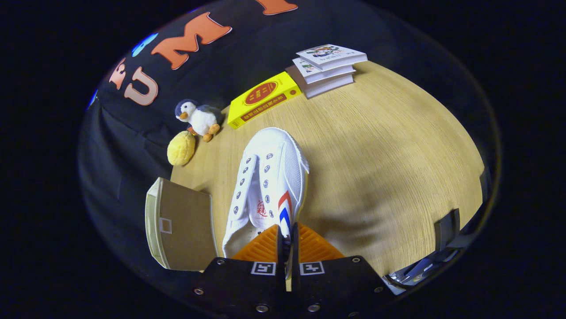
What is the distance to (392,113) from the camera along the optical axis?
0.23 meters

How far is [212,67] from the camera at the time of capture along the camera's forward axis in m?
0.42

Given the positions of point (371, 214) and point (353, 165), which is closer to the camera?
point (371, 214)

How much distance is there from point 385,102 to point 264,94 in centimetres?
35.0

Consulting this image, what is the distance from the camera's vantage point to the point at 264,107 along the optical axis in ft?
1.33

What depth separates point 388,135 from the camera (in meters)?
0.22

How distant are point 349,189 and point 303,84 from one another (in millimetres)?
334

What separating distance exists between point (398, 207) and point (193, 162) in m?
0.65

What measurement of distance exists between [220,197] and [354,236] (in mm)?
326

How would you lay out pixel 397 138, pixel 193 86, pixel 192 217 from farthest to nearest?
pixel 193 86, pixel 192 217, pixel 397 138

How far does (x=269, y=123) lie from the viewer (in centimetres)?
38.0

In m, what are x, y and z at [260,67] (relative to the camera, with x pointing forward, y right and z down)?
(0.469, -0.114, -0.473)

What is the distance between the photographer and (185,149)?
1.626 feet

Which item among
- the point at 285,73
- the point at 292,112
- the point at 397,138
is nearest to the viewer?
the point at 397,138

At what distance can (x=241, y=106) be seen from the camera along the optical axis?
44.3 centimetres

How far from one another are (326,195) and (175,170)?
0.72m

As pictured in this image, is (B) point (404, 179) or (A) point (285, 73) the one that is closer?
(B) point (404, 179)

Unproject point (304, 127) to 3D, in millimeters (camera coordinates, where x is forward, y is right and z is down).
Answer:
(320, 38, -99)

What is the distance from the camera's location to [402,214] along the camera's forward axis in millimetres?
161

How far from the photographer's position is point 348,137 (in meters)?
0.26

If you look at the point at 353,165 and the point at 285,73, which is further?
the point at 285,73

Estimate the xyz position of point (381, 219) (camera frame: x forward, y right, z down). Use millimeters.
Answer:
(175, 145, 96)

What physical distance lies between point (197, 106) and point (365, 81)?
0.59 m
